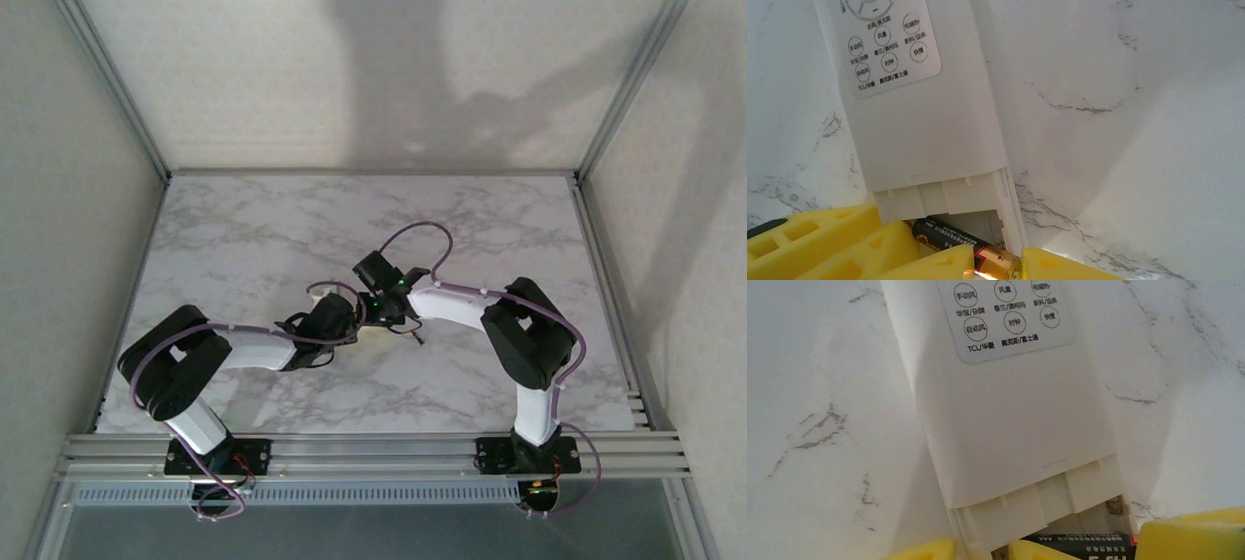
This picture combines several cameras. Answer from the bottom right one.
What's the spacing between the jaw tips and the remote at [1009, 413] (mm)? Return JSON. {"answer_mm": 39}
